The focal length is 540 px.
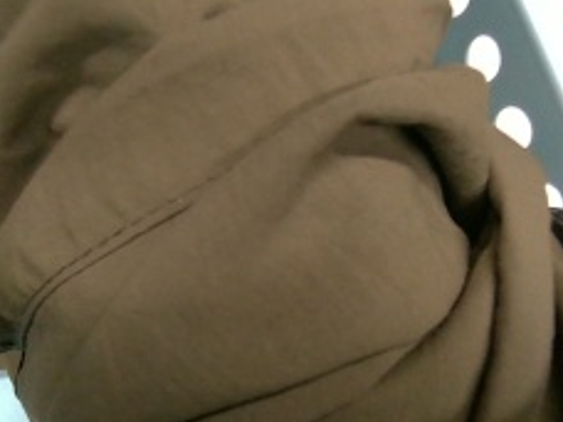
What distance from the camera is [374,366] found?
2.39 inches

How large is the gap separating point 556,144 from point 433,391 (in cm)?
5.2

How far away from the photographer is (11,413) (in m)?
0.139

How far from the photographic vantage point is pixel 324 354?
5.9cm

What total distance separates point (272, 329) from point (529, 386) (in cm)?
2.8

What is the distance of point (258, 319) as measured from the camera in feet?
0.193

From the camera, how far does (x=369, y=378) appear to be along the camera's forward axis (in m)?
0.060

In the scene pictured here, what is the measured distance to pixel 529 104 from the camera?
0.327ft

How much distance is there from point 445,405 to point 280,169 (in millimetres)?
31

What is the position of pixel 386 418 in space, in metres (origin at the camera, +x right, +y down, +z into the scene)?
(0.011, 0.023, 0.060)

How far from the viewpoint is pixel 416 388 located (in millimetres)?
60

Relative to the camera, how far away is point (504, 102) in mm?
96

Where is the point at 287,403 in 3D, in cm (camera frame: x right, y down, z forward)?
(0.1, 2.1, 6.0)

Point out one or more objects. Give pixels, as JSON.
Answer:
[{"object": "cloth", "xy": [253, 230]}]
